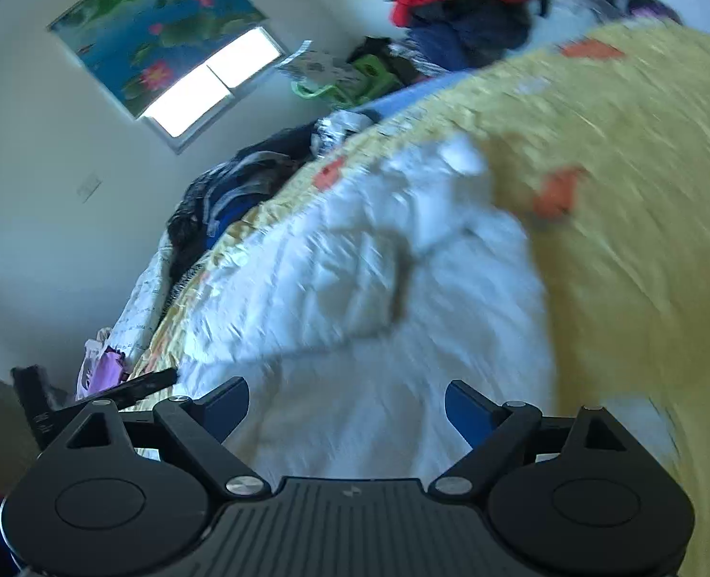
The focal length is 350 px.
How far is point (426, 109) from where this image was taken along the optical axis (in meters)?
0.644

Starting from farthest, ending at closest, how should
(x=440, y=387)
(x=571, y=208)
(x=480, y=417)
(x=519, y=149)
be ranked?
(x=519, y=149) > (x=571, y=208) > (x=440, y=387) > (x=480, y=417)

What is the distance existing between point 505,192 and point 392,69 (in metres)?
2.287

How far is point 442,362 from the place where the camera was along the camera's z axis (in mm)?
223

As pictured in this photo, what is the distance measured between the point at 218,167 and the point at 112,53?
1550 mm

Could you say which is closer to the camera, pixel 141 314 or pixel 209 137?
pixel 141 314

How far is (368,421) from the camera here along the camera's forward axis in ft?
0.775

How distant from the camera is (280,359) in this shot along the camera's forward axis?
369mm

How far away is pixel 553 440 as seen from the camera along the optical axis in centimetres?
7.7

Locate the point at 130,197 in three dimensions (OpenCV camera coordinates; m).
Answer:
(-1.408, -0.585, 1.871)

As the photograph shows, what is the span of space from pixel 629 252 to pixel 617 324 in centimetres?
6.2

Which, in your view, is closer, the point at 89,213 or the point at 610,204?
the point at 610,204

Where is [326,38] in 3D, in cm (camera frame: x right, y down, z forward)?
(-21.7, -196.3, 228.1)

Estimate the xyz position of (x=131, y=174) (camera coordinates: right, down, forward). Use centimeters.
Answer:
(-140.1, -73.0, 184.2)

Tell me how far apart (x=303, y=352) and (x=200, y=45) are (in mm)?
2501

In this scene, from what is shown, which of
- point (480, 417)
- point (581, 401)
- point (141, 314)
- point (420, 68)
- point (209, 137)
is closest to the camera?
point (480, 417)

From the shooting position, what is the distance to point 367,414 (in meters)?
0.243

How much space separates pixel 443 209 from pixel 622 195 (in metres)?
0.171

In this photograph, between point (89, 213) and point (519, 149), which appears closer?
point (519, 149)

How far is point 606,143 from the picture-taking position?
27.5cm

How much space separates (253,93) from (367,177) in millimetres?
2226

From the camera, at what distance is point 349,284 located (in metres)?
0.335

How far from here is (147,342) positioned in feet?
3.149
